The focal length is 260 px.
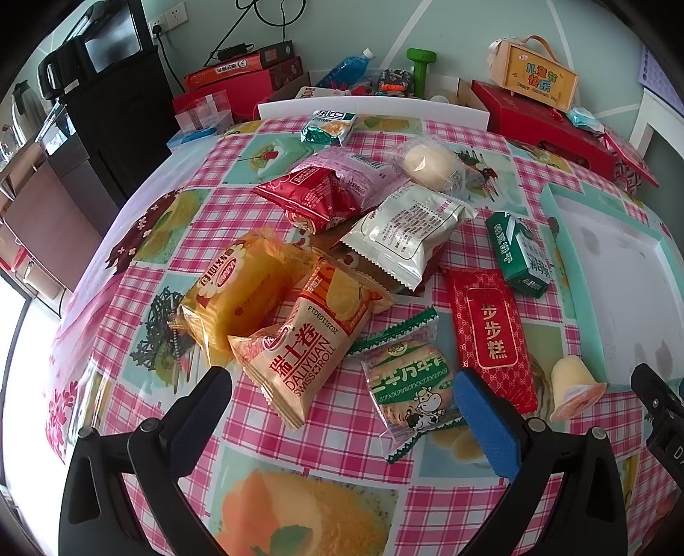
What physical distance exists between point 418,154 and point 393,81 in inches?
17.29

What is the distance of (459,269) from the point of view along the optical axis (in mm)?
187

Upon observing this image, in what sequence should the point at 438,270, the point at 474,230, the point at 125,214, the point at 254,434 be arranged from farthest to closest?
the point at 125,214 > the point at 474,230 > the point at 438,270 > the point at 254,434

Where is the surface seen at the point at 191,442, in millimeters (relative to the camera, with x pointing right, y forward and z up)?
(-49, 66, -49)

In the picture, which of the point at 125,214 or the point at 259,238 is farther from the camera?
the point at 125,214

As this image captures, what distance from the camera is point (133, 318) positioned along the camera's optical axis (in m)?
0.199

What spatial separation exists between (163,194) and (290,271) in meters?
0.290

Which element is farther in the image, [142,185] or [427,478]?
[142,185]

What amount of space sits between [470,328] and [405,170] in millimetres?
166

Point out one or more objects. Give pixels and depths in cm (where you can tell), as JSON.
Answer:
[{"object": "long red packet", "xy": [490, 338], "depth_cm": 15.7}, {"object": "green biscuit packet", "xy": [520, 257], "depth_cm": 16.0}, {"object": "shallow teal-rimmed tray", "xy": [560, 240], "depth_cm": 19.2}, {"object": "orange cake packet", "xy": [240, 291], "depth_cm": 15.0}, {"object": "Swiss-roll packet", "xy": [312, 342], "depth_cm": 13.9}, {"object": "jelly cup", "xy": [571, 385]}]

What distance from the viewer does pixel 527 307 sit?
175 millimetres

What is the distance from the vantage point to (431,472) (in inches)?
4.91

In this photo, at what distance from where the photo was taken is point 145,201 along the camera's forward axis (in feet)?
0.984

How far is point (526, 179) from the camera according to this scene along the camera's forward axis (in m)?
0.255

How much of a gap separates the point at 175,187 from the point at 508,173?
1.491 feet

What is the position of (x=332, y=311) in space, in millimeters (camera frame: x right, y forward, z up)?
(-5, 147, -10)

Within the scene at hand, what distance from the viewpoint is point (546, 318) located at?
16.7 cm

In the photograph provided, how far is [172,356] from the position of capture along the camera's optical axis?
0.583 ft
